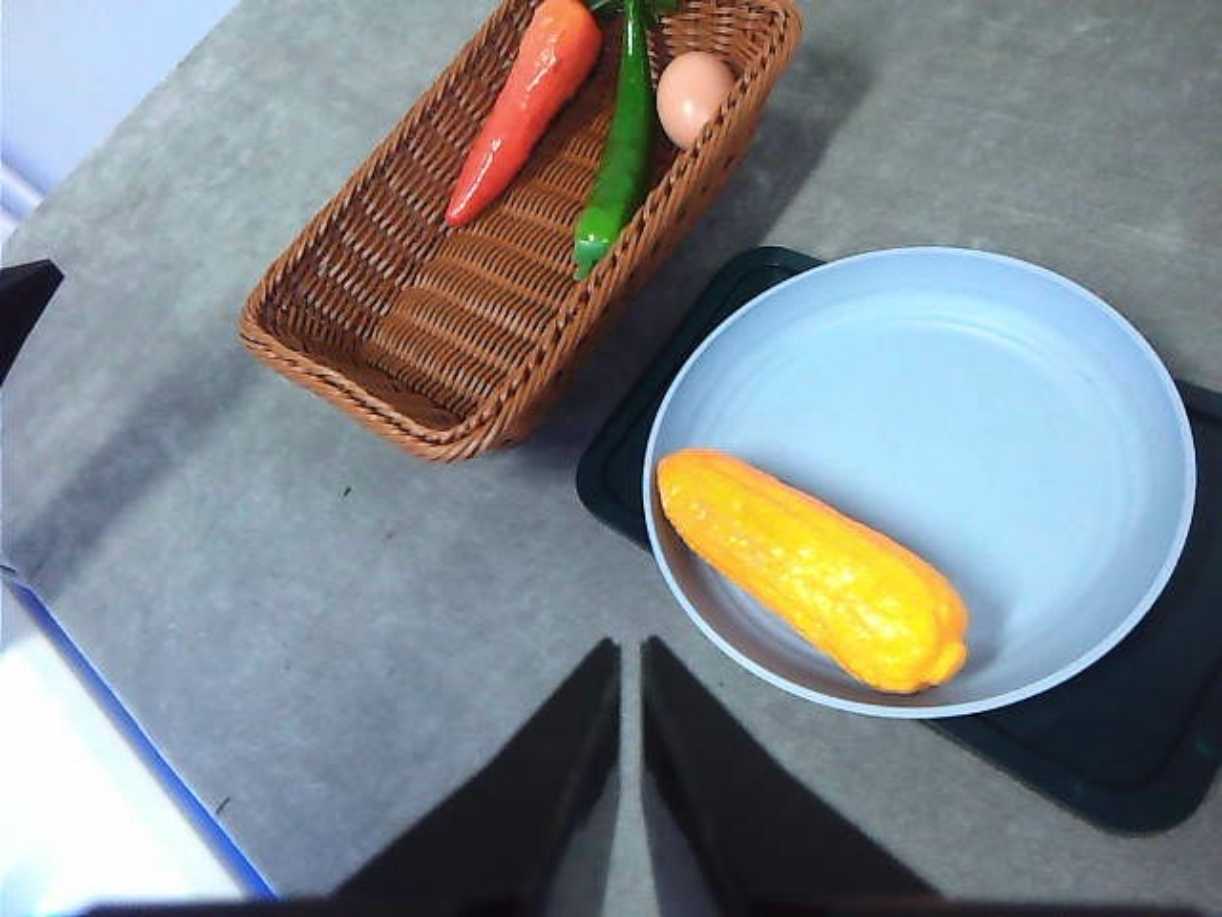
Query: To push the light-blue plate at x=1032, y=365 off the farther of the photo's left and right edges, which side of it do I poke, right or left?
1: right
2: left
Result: 1
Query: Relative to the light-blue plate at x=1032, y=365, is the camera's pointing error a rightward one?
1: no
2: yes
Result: 1
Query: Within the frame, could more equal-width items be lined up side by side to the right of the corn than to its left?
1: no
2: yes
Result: 1
